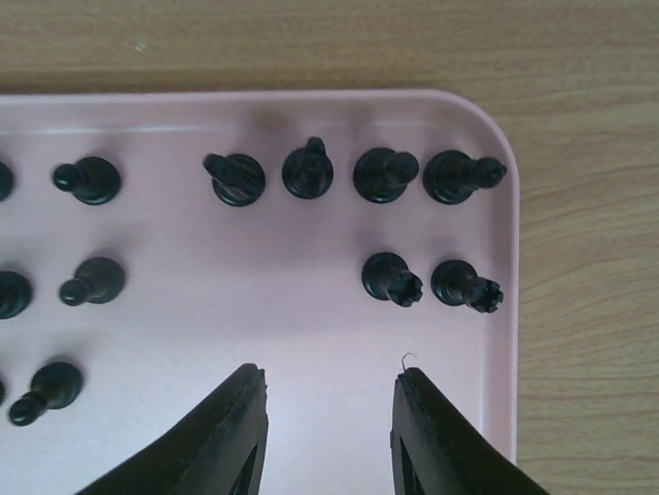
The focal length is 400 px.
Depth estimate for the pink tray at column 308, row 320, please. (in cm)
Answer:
14.9 centimeters.
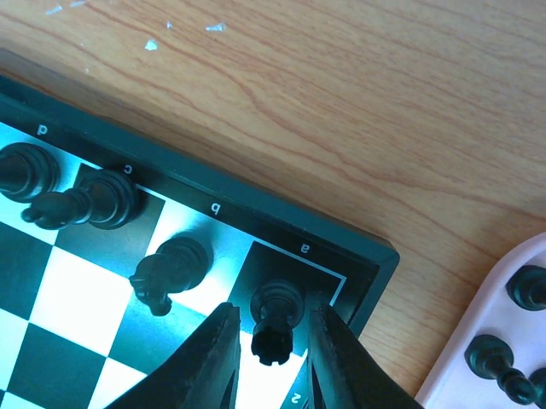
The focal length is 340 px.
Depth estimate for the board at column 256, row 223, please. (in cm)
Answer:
10.8 centimeters.
